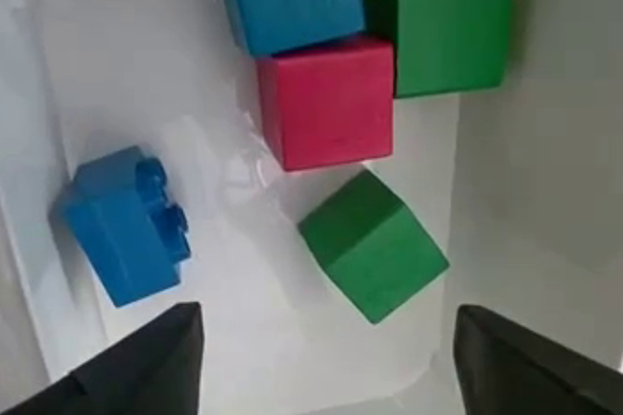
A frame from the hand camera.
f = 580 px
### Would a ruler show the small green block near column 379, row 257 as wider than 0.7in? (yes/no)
yes

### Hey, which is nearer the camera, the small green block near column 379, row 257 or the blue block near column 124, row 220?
the blue block

